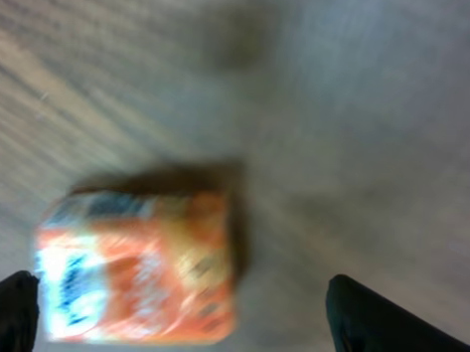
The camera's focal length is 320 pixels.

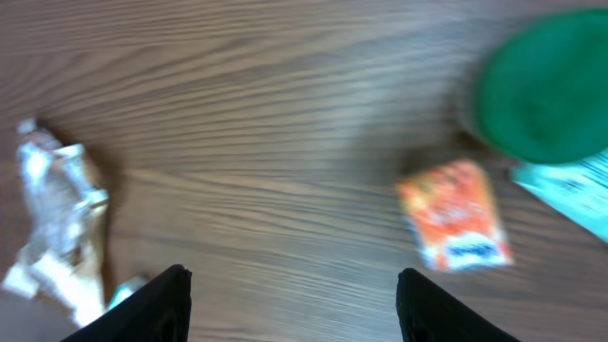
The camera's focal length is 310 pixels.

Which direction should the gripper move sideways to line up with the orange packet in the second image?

right

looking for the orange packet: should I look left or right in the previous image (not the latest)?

left

